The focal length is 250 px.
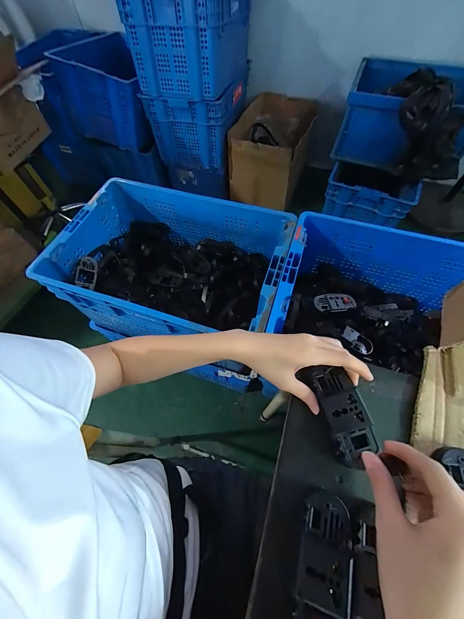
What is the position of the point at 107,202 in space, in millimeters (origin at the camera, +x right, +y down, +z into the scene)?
(-368, -317, 749)

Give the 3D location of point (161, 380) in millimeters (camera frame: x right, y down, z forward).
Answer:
(-291, 291, 1035)

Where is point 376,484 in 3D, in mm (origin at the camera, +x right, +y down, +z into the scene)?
(119, 144, 208)

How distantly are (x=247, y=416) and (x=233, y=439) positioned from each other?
97 mm

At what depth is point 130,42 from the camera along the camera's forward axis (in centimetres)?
104.1

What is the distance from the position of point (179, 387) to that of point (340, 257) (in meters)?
0.773

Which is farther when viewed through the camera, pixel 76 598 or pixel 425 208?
pixel 425 208

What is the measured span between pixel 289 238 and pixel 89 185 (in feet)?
5.284

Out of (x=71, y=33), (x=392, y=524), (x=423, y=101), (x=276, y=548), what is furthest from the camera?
(x=71, y=33)

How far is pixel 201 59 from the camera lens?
3.155ft

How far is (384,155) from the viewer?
107.4 centimetres

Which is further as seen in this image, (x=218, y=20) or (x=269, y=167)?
(x=269, y=167)

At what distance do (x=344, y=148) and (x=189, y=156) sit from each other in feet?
2.521

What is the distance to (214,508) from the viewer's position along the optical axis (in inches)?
14.94

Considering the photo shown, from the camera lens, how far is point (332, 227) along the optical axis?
0.667m

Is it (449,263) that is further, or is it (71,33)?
(71,33)

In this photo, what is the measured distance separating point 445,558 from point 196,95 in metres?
1.418

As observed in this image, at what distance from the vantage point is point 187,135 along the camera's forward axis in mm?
1221

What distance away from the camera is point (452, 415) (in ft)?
0.954

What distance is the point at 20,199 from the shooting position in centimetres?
126.1

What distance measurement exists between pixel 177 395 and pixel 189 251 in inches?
22.56

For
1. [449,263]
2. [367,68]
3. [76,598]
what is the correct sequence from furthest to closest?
[367,68] > [449,263] > [76,598]

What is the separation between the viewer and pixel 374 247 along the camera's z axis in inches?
26.81
